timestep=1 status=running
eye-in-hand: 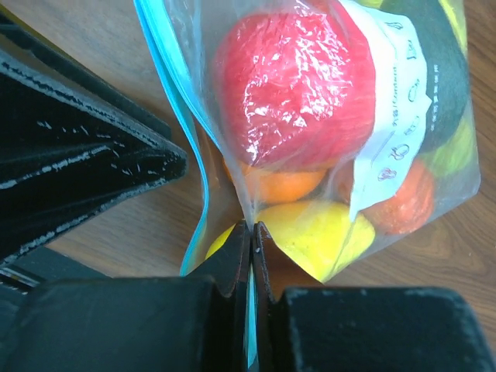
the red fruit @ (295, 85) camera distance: 131 millimeters.
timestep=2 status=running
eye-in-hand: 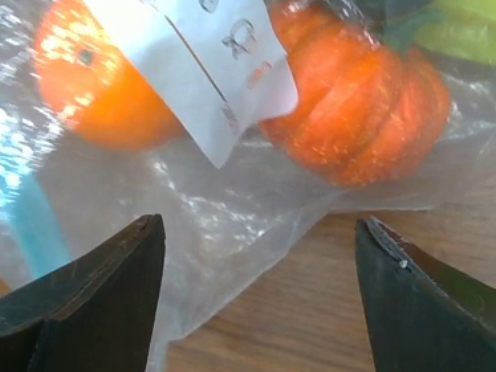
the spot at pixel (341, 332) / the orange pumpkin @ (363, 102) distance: 134 millimeters.
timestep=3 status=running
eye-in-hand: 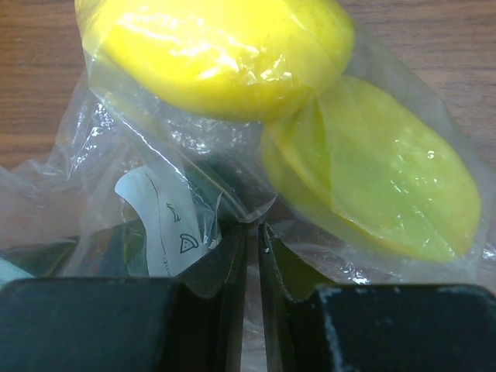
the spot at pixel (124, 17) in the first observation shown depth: 222 millimeters.
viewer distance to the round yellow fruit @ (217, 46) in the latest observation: 96 millimeters.
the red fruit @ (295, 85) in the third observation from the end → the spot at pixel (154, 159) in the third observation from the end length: 67 millimeters.
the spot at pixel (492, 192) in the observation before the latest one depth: 228 millimeters.
